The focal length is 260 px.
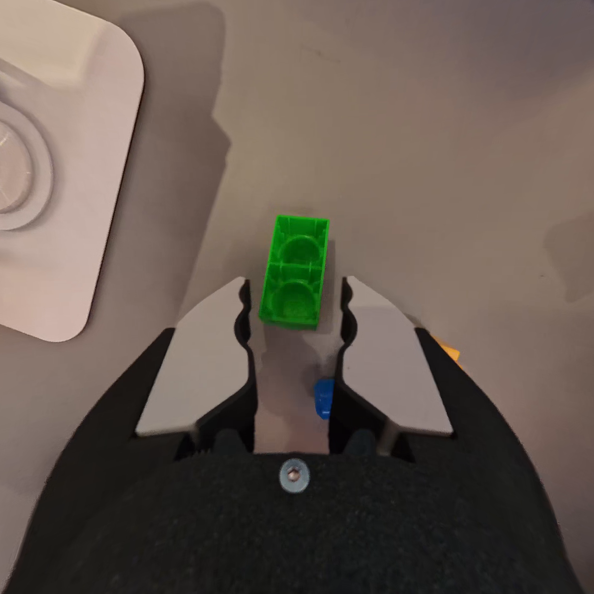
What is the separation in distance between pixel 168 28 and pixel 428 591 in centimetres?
27.4

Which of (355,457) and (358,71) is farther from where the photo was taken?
(358,71)

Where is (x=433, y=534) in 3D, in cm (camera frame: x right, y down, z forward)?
(2.2, 3.9, 4.1)

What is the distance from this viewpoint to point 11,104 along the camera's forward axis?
176 mm

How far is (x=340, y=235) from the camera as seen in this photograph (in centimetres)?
18.2

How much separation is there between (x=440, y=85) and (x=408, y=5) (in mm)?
51

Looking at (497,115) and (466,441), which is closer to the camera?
(466,441)

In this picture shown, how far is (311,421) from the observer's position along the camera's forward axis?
0.204 meters

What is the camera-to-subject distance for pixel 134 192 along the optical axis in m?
0.185

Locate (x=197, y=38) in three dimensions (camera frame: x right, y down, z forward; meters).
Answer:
(-0.065, -0.169, 0.168)

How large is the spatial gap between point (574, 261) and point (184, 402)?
0.823 feet

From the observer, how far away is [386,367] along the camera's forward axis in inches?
2.99

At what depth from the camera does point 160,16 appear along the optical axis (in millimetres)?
167

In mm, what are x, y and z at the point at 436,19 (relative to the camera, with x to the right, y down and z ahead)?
(86, -172, 159)

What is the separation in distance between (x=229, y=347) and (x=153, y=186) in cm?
16.0

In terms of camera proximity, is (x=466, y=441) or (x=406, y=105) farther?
(x=406, y=105)

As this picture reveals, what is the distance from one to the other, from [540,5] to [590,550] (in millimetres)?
398

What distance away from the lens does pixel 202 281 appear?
19.2 centimetres

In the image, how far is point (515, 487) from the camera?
0.165ft

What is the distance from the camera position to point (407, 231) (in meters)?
0.178

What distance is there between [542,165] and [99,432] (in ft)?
0.859
